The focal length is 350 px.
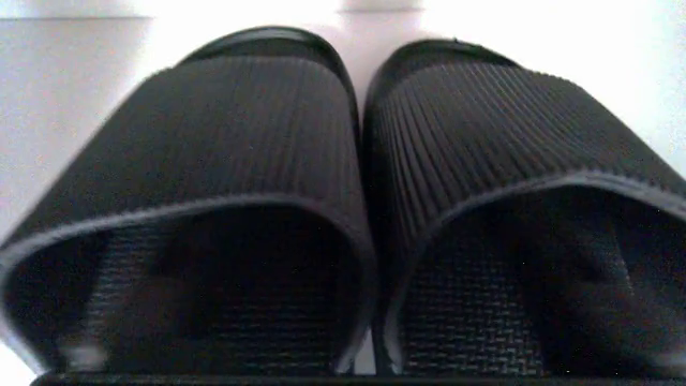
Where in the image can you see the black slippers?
(354, 214)

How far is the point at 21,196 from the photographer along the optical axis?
176 millimetres
